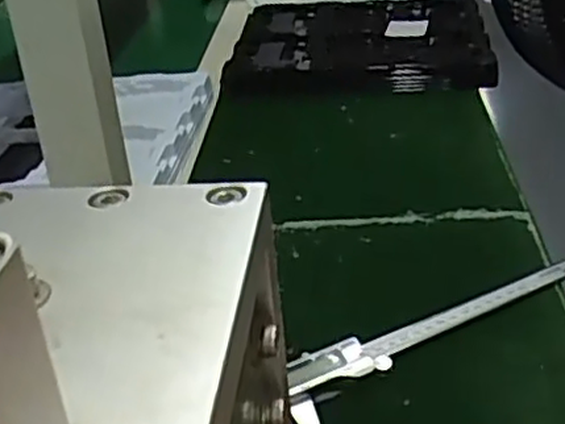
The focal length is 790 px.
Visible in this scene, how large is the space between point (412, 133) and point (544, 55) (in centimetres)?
18.2

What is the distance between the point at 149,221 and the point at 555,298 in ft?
1.347

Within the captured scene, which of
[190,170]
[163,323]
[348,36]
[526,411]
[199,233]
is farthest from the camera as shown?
[348,36]

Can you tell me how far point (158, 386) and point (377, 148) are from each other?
25.89 inches

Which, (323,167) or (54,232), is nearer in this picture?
(54,232)

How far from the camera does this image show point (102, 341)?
155mm

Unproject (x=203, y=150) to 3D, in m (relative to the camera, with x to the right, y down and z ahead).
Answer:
(-0.078, -0.061, 0.786)

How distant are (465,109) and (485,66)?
0.064 m

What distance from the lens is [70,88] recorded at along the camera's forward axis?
1.625 feet

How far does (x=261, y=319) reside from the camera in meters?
0.206

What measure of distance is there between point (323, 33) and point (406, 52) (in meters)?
0.126

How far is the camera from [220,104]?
88.5 cm

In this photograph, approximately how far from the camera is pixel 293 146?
0.782 meters

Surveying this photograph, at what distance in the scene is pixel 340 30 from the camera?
1.011 m

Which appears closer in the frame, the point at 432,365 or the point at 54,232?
the point at 54,232

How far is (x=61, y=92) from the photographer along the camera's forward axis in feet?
1.632

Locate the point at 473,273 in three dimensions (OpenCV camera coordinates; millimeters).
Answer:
(146, 47, 595)

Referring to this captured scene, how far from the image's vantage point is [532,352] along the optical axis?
0.493 m

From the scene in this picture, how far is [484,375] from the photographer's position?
0.481m

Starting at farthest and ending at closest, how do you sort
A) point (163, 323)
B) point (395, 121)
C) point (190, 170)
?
point (395, 121) → point (190, 170) → point (163, 323)

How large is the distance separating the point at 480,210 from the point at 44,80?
1.145 ft

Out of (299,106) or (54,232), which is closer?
(54,232)

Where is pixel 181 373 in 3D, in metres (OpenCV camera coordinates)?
(-0.018, 0.029, 0.145)
